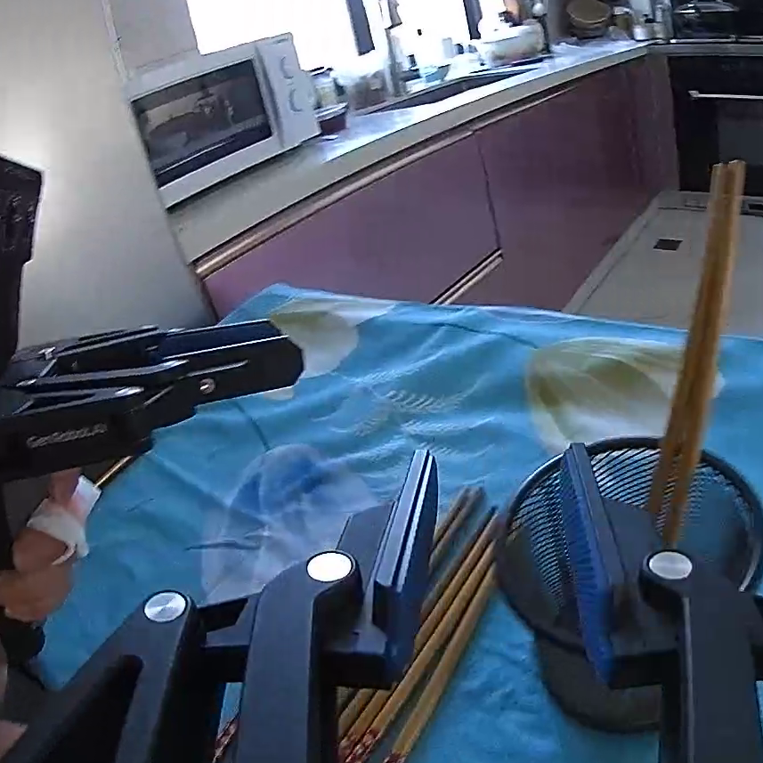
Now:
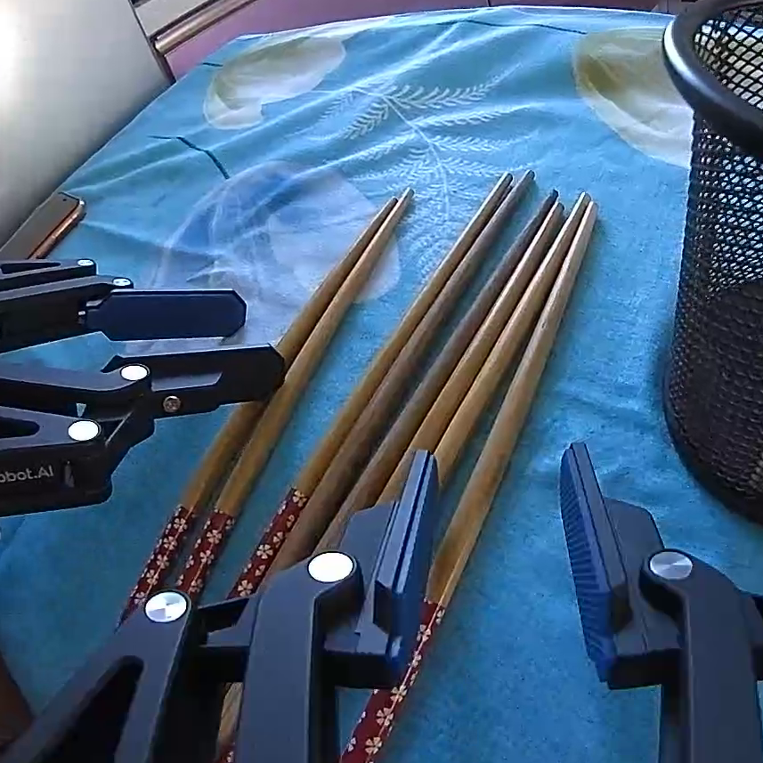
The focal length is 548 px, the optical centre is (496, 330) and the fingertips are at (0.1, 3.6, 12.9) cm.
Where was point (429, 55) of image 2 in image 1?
[421, 360]
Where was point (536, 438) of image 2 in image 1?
[465, 670]
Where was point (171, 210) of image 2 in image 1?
[224, 468]
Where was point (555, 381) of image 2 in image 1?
[478, 639]
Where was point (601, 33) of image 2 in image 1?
[550, 347]
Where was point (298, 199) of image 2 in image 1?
[323, 486]
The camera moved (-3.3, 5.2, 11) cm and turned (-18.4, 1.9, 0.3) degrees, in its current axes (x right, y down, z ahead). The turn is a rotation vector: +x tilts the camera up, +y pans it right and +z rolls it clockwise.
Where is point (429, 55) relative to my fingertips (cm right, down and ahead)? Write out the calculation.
Match in image 1: (421, 360)
Lens distortion: too large to triangulate
Depth by eye ~ 29.2 cm
Right of the camera ~ -3.9 cm
Down from the camera ~ -16.2 cm
From the fingertips = (right, down, depth) - fingertips = (-3.9, -16.2, 29.2) - (0.1, 3.6, 12.9) = (-4.0, -19.8, 16.3) cm
Between the fingers? no
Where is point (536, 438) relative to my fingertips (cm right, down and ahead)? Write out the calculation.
Match in image 1: (465, 670)
Lens distortion: too large to triangulate
Depth by eye ~ 14.4 cm
Right of the camera = (x - centre x) * depth / focal length = (536 - 496) * 14.4 / 548 = 1.1 cm
Down from the camera = (y - centre y) * depth / focal length = (438 - 330) * 14.4 / 548 = 2.8 cm
From the fingertips = (right, down, depth) - fingertips = (1.1, 2.8, 14.4) - (0.1, 3.6, 12.9) = (1.0, -0.8, 1.5) cm
Between the fingers? no
